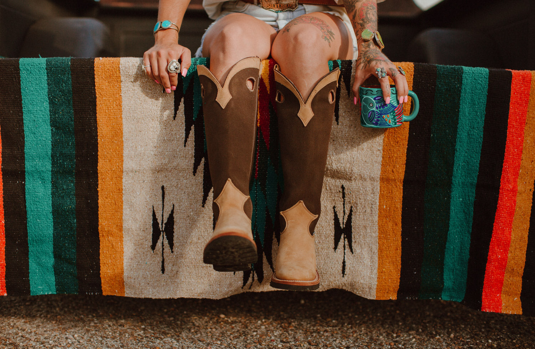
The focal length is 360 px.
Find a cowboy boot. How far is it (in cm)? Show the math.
Position in the image: (302, 176)
Opposite edges: (294, 290), (323, 76)
Apparent span = sqrt((323 - 294)^2 + (290 - 76)^2) = 216 px
Actual span: about 42.0 cm
Depth = focal length * actual span / apparent span = 360 * 42.0 / 216 = 70.0 cm
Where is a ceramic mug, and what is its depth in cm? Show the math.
Position in the image: (382, 109)
Opposite edges: (360, 104), (417, 113)
Apparent span = sqrt((417 - 360)^2 + (113 - 104)^2) = 58 px
Actual span: about 11.5 cm
Depth = focal length * actual span / apparent span = 360 * 11.5 / 58 = 71.4 cm
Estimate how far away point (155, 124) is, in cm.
78.0
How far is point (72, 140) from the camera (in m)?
0.780
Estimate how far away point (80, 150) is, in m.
0.781
